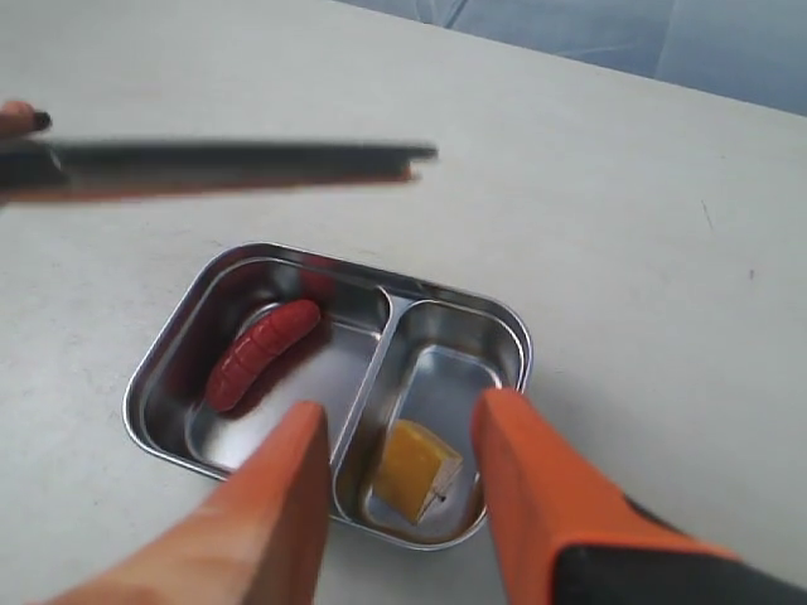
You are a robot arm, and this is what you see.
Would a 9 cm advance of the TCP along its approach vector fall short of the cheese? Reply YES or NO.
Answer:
YES
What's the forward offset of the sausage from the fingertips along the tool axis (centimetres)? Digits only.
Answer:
29.1
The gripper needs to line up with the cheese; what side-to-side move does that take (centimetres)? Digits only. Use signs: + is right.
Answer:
+1.1
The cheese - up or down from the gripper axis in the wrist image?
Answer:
down
